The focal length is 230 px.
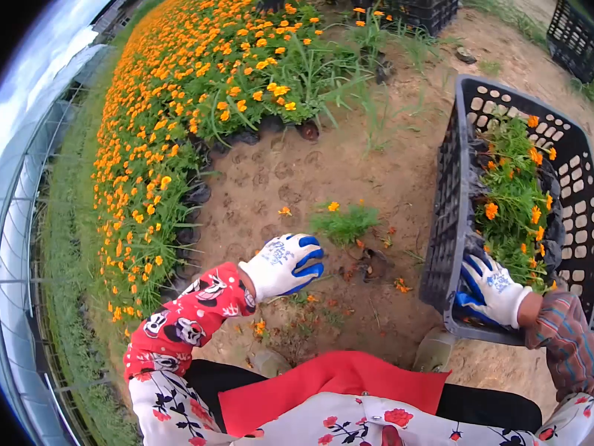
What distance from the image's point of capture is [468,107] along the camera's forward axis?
0.33 m

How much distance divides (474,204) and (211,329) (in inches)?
20.57

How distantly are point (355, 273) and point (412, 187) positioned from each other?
0.871 feet

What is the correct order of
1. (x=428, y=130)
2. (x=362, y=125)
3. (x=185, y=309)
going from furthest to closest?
(x=362, y=125), (x=428, y=130), (x=185, y=309)

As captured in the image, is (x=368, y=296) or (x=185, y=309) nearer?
(x=185, y=309)

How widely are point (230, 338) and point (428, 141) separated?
2.824 ft

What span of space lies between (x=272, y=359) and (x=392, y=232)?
474 mm

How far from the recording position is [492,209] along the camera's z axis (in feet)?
0.96

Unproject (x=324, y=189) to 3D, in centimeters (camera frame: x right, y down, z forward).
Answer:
(7.4, -9.2, 61.7)

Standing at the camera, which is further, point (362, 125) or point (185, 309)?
point (362, 125)

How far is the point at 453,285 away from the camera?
23.3 centimetres

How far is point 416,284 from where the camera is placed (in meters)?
0.48

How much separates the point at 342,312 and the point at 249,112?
1.956 feet

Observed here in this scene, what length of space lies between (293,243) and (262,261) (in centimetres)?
5.4

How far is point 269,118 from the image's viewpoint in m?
0.72

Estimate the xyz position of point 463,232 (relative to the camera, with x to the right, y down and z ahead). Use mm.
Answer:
(217, 9, 241)

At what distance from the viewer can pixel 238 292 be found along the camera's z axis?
0.28 m

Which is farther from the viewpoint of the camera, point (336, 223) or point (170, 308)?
point (336, 223)

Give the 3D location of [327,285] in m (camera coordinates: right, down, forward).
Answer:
(0.079, 0.159, 0.567)

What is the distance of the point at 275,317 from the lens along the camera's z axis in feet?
2.02

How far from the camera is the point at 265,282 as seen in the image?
0.30 metres

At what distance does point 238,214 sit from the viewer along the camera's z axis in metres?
0.72

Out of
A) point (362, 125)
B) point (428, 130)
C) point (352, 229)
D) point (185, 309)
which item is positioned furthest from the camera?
point (362, 125)
